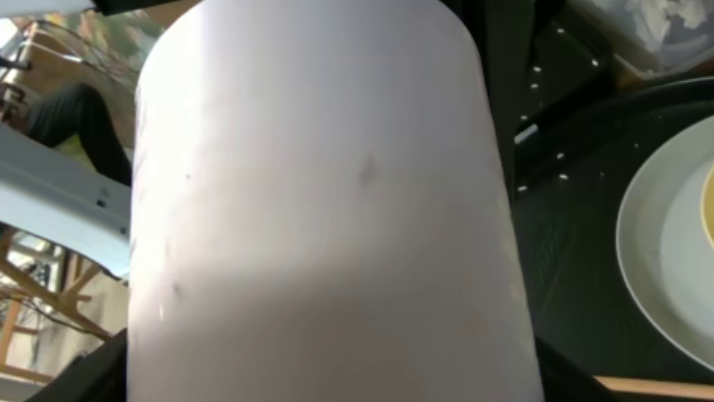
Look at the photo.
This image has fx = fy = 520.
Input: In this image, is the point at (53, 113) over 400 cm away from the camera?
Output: No.
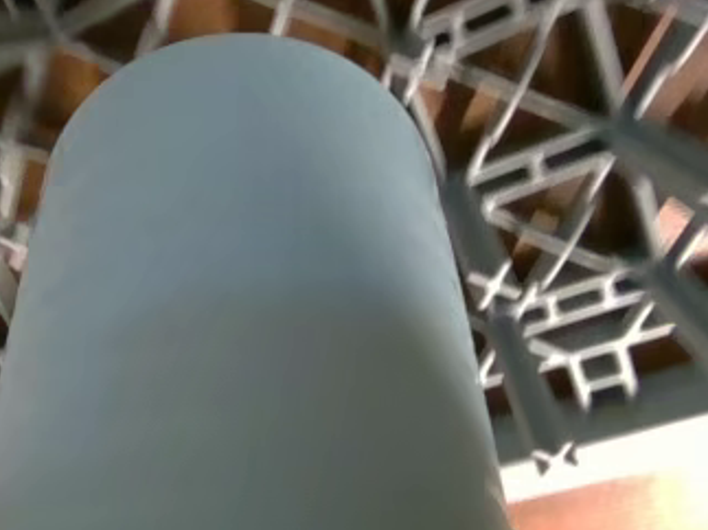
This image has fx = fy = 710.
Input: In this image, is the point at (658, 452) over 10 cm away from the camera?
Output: Yes.
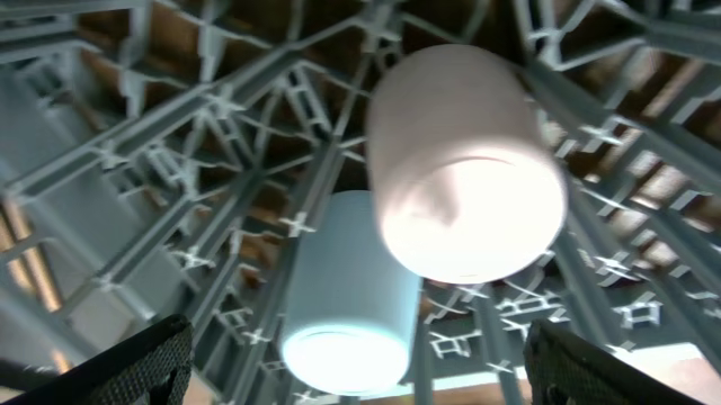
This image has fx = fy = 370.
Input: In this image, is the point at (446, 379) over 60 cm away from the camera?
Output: No.
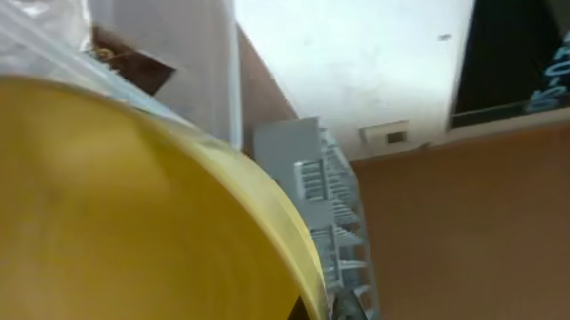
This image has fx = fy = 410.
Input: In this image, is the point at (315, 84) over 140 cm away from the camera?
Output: No.
